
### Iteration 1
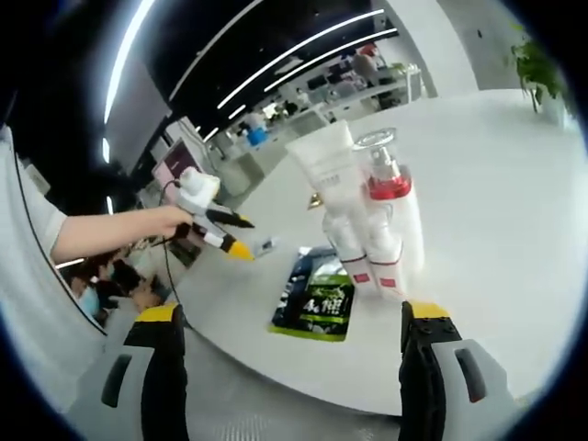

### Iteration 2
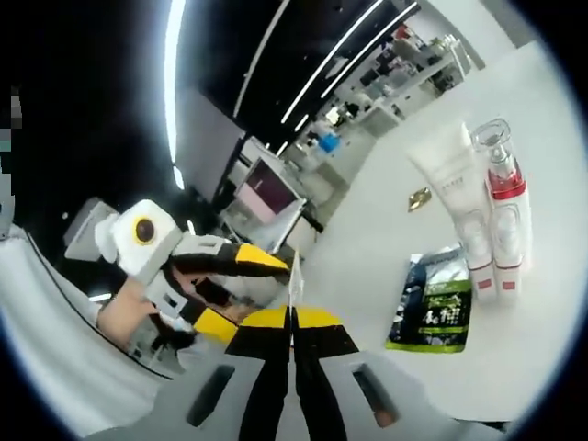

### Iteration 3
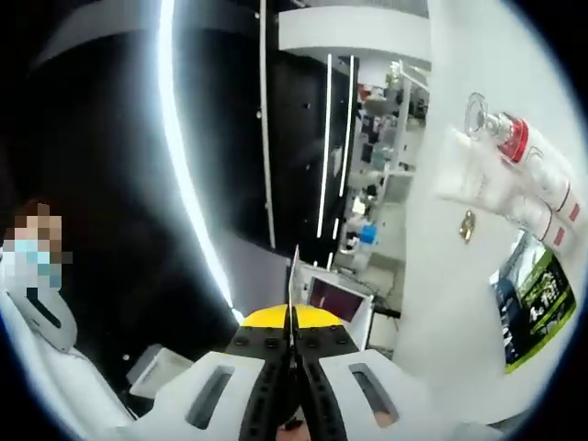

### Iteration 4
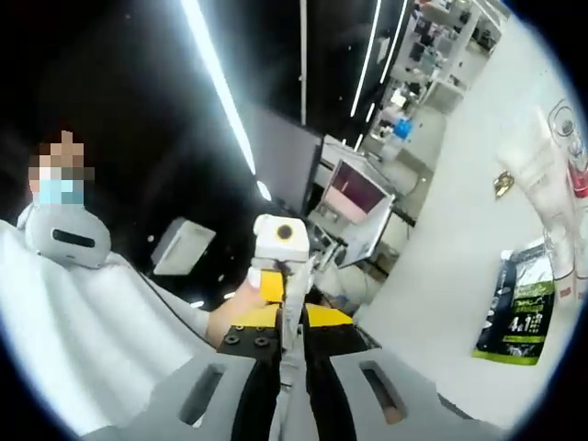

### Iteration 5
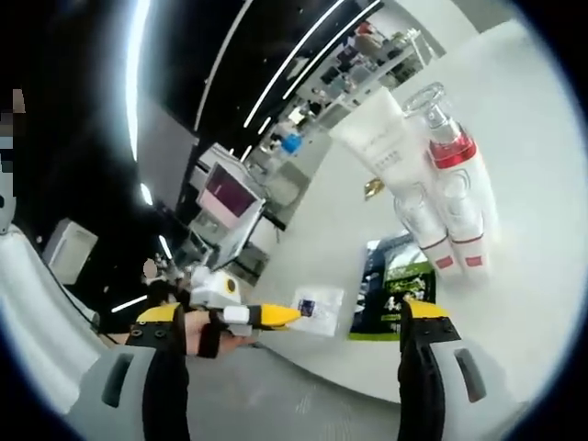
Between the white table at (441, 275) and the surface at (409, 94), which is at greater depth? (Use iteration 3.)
The surface at (409, 94) lies farther out.
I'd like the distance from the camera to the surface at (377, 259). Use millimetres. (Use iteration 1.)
It's roughly 147 mm from the lens.
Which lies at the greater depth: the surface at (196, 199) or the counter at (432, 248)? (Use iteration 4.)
The surface at (196, 199) sits farther back.
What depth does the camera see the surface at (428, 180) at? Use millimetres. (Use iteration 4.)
Estimated at 2645 mm.
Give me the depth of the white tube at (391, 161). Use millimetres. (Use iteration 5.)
Close to 133 mm.
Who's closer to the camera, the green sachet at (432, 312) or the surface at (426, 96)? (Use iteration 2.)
the green sachet at (432, 312)
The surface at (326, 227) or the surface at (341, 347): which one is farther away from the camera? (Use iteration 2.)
The surface at (326, 227) lies farther out.
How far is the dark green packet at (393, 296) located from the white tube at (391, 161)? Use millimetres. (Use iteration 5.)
It comes to 161 mm.
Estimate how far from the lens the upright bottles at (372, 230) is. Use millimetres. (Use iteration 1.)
It's about 138 mm away.
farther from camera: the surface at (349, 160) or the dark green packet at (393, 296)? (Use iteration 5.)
The more distant is the surface at (349, 160).
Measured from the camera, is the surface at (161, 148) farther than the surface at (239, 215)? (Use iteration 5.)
no
